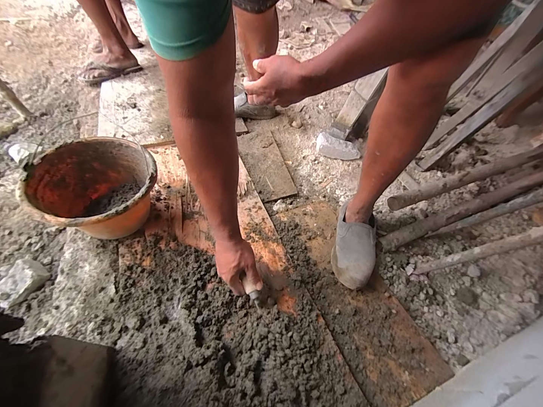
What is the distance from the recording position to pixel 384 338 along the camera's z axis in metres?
0.488

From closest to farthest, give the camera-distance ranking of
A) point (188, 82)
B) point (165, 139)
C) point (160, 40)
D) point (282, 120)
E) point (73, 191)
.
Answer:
point (160, 40), point (188, 82), point (73, 191), point (165, 139), point (282, 120)

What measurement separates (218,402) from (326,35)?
181.5cm

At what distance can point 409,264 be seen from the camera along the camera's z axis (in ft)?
1.999

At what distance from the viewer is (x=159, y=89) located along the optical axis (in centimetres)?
93.1

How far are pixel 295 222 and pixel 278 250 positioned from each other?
0.350 feet

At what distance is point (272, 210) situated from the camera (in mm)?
698

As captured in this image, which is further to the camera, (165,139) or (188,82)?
(165,139)

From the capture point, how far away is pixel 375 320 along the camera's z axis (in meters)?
0.512

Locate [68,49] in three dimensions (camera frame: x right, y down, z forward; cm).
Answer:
(-104.4, -79.2, 117.5)

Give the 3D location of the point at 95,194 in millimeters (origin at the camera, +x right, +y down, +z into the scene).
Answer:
(-473, -24, 613)

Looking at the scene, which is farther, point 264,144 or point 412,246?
point 264,144

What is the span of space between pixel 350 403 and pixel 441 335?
0.276 m

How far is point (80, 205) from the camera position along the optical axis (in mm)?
575

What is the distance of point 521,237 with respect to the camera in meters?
0.353

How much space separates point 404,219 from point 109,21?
1.291m

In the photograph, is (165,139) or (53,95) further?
(53,95)

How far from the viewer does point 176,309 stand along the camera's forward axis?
484mm

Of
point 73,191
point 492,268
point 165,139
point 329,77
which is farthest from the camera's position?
point 165,139

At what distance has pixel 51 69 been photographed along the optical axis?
1.039 metres

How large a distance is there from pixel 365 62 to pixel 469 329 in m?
0.613

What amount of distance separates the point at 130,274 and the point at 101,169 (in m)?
0.287

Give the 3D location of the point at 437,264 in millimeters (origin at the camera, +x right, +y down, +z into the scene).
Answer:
(372, 138, 511)
